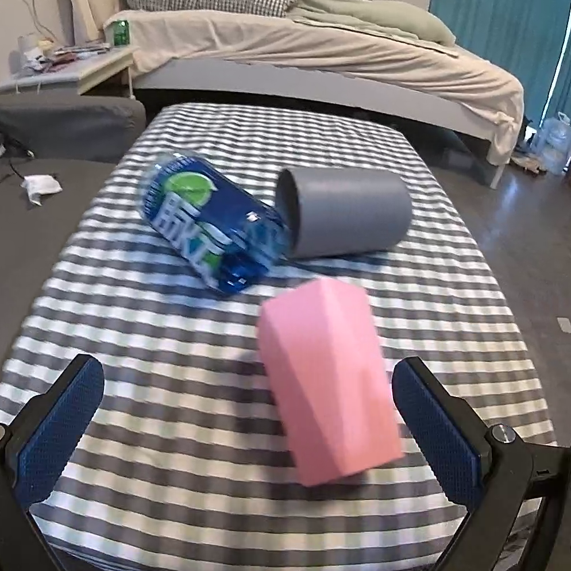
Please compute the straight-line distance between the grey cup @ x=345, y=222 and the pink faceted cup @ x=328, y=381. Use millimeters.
It's about 135 millimeters.
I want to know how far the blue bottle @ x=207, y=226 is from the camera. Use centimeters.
The depth is 21.6 centimeters.
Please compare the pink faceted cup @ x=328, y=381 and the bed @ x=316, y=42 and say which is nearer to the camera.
The pink faceted cup is the nearer one.
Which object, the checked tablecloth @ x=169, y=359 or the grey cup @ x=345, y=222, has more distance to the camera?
The grey cup is deeper.
